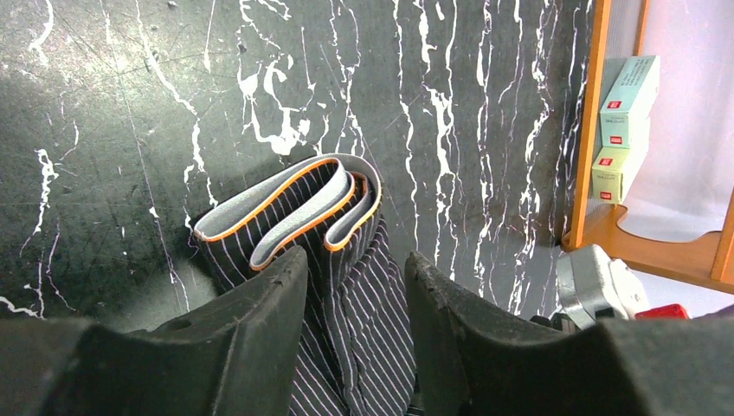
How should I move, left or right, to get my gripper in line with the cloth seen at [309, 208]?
Left.
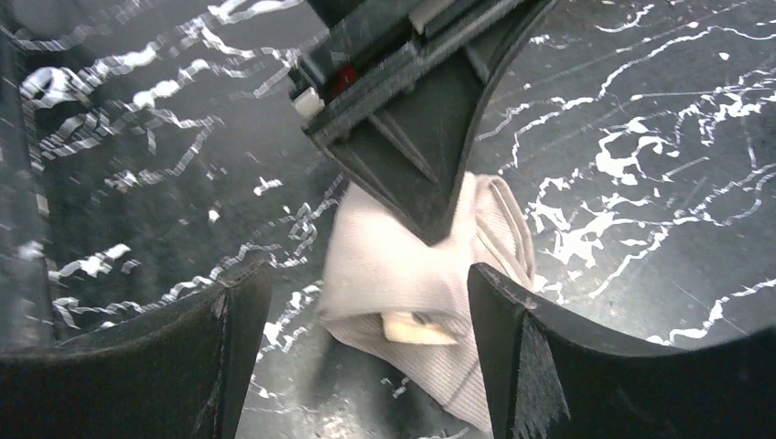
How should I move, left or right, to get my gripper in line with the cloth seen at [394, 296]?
Right.
